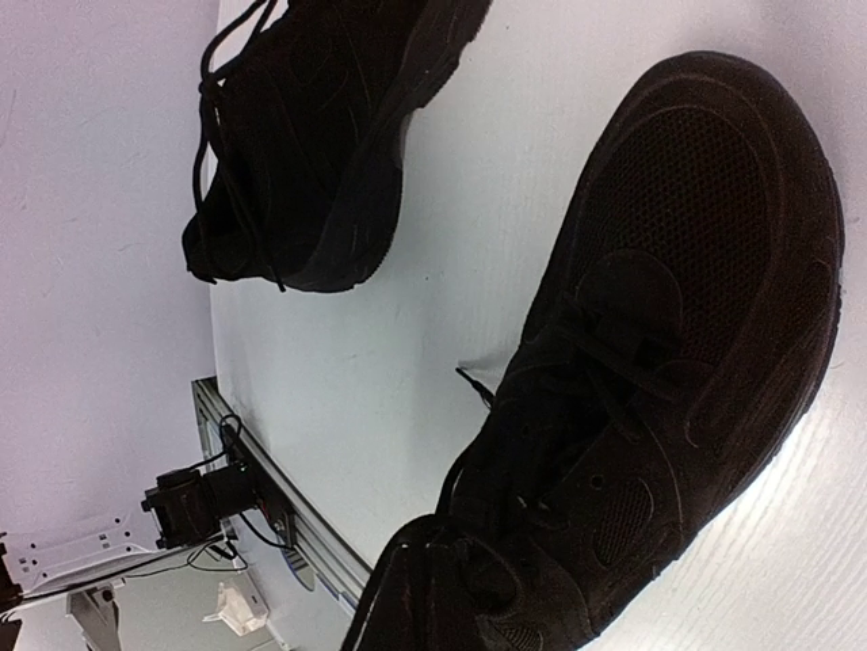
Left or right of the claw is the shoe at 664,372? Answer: right
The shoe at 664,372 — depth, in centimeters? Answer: 10.5
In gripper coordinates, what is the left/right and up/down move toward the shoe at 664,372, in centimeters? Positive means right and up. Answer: (5.8, 3.1)
